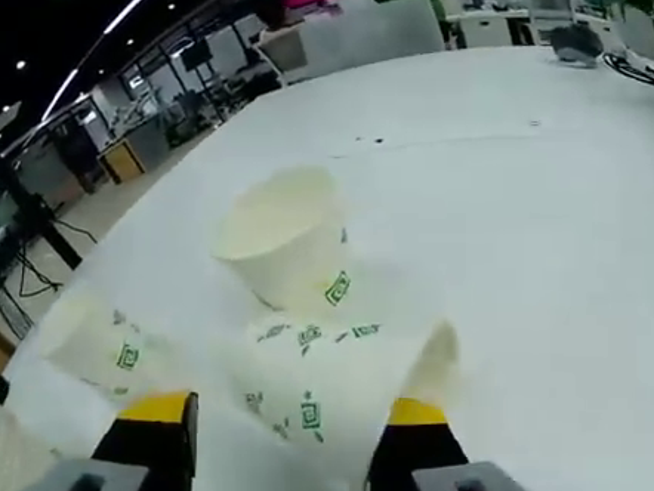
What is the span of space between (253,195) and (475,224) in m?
0.161

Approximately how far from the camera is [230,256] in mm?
138

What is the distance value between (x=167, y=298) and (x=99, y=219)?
153.96 inches

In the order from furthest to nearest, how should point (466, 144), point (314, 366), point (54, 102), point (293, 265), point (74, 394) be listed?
point (54, 102), point (466, 144), point (74, 394), point (293, 265), point (314, 366)

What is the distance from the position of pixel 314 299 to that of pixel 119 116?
17.805 ft

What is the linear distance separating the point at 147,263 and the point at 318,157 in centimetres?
26.0

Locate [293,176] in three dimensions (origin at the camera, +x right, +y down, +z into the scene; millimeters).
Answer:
(-19, -39, 174)

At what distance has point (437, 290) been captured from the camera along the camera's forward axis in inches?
7.27

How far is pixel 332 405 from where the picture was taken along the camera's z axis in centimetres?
8.9

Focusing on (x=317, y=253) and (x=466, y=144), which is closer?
(x=317, y=253)

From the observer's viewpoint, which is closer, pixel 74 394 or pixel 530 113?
pixel 74 394

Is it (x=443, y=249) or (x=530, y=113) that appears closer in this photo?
(x=443, y=249)

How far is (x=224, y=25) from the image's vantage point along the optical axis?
13.020ft

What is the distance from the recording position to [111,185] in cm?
450.1

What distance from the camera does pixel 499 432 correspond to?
109mm

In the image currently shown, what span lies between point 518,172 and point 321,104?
47.2cm

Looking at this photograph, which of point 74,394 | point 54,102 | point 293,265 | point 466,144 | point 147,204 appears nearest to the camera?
point 293,265

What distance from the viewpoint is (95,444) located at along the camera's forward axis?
0.497 ft

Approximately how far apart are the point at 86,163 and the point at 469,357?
6.159 metres

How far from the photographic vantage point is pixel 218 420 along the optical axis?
0.157m

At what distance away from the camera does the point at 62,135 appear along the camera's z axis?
3796 millimetres

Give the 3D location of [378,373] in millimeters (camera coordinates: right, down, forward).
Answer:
(17, 40, 91)

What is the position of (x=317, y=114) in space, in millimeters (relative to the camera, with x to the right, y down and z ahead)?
(-13, -250, 556)
